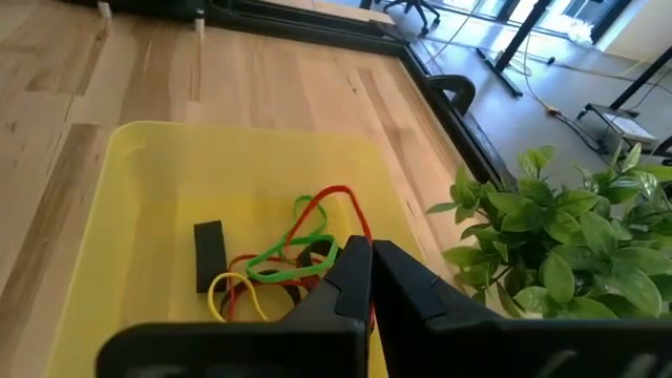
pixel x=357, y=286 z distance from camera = 7.1 centimeters.
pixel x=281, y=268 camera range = 25.1 centimeters.
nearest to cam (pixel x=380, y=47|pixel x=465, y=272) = Pixel x=465, y=272.
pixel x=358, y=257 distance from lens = 8.7 centimeters.
